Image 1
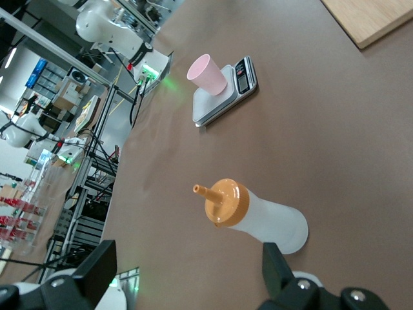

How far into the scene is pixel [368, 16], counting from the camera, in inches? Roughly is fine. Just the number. 18
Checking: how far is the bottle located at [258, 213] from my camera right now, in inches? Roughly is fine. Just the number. 11
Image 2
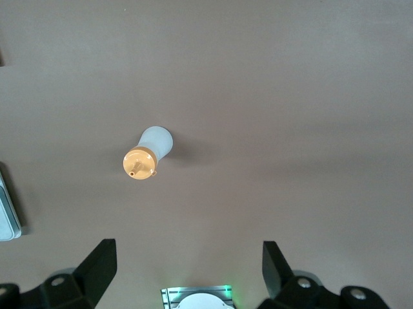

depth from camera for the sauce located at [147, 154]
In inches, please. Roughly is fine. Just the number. 16
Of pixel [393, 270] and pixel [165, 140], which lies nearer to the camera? pixel [165, 140]
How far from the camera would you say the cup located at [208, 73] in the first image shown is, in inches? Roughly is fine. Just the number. 23
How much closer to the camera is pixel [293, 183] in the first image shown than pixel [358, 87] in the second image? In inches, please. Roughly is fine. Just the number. 4
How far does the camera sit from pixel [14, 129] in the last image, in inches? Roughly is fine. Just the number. 22
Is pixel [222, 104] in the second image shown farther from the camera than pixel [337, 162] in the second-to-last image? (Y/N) Y
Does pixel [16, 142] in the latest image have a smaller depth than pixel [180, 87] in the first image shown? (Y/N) Y
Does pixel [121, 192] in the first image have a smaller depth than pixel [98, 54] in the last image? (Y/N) N
